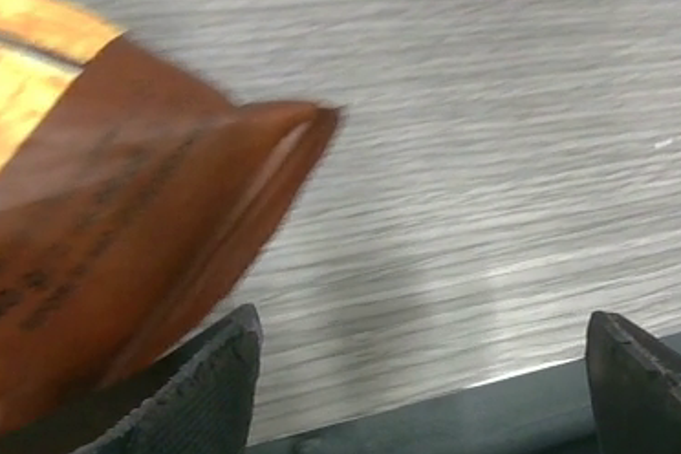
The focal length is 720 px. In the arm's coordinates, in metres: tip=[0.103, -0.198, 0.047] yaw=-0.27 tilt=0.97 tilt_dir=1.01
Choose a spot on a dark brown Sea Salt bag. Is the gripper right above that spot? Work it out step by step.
Dark brown Sea Salt bag: pixel (68, 194)
Where the gripper would land: (376, 319)
Offset right in the picture ≈ -0.065 m
Offset up in the picture ≈ 0.025 m
Picture right, in the arm's axes = (cos(yaw), sin(yaw)) = (cos(-0.27), sin(-0.27)) = (0.964, -0.267)
Picture up, in the arm's axes = (-sin(yaw), cos(yaw)) = (0.267, 0.964)
Move = offset right × picture right + offset up × picture up = -0.065 × (0.964, -0.267) + 0.025 × (0.267, 0.964) = (-0.056, 0.041) m
Goal = tip + move = (0.103, -0.198) + (-0.056, 0.041) = (0.047, -0.157) m
Length of the move = √((-0.056)² + 0.041²) = 0.069 m
Lined up (within 0.02 m)? 0.069 ≥ 0.02, so no
